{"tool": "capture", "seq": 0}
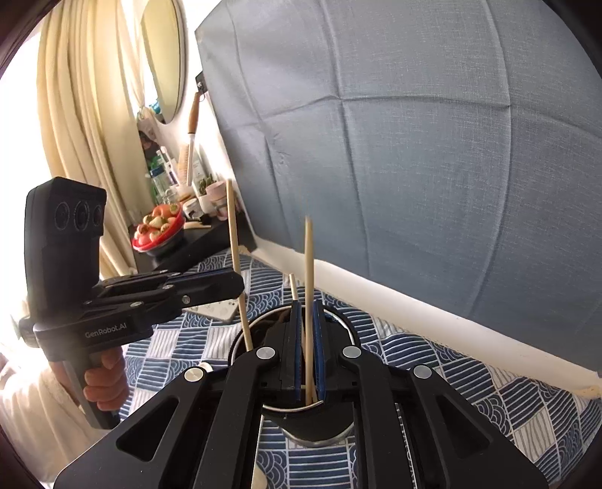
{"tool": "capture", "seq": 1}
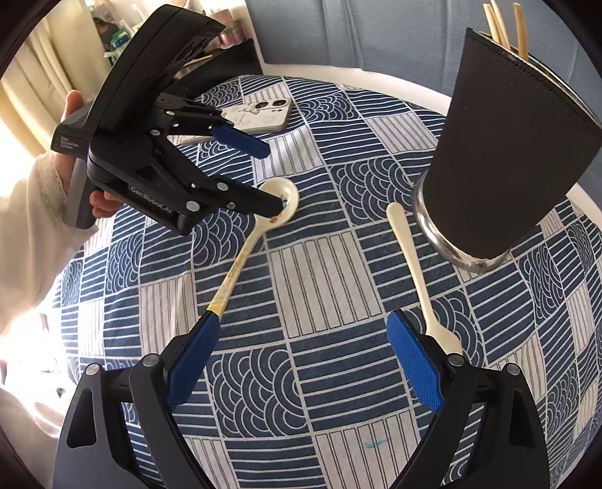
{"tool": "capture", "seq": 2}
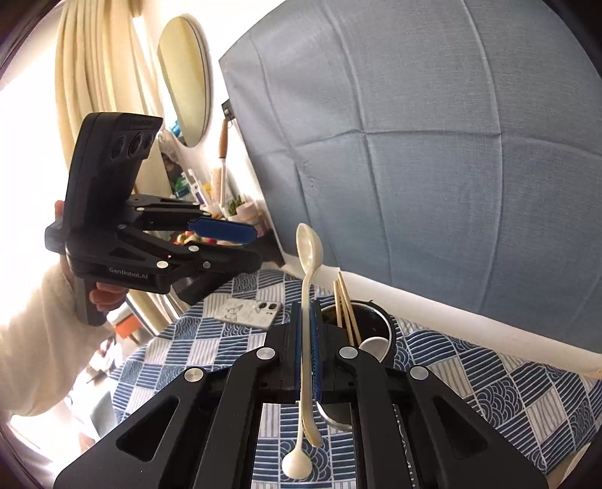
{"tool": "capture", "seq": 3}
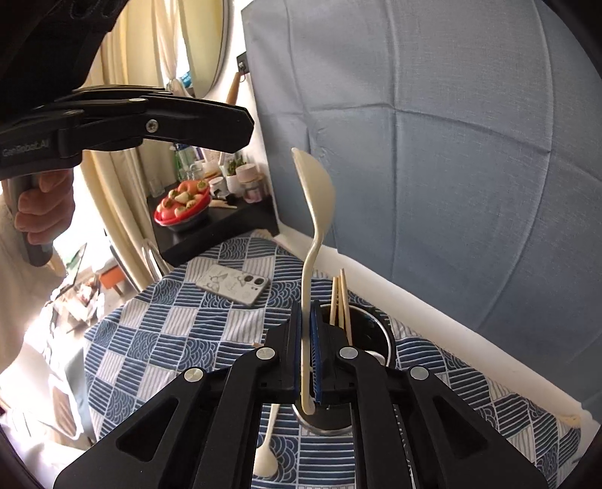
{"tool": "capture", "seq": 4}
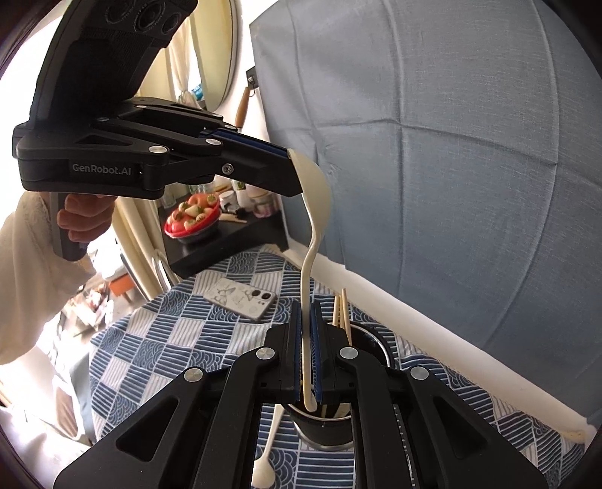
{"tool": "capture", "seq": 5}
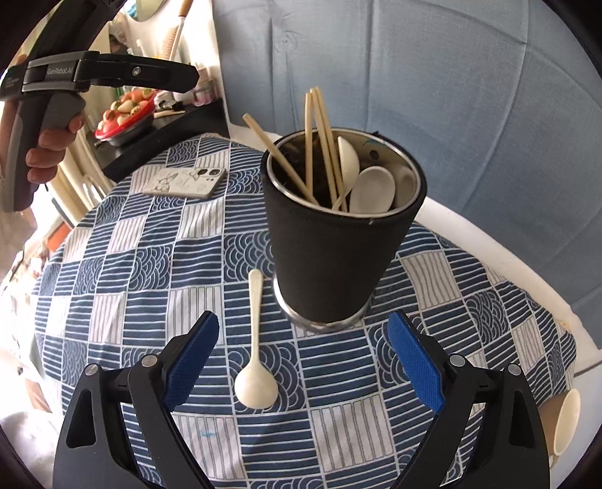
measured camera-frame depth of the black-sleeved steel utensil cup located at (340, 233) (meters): 0.114
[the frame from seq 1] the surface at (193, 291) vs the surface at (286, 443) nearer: surface at (286, 443)
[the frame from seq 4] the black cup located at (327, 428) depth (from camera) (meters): 0.138
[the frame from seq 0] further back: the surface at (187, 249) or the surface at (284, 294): surface at (187, 249)
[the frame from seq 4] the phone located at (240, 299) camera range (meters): 0.475
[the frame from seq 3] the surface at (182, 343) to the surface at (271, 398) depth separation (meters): 0.302
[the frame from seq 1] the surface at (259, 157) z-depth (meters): 0.214
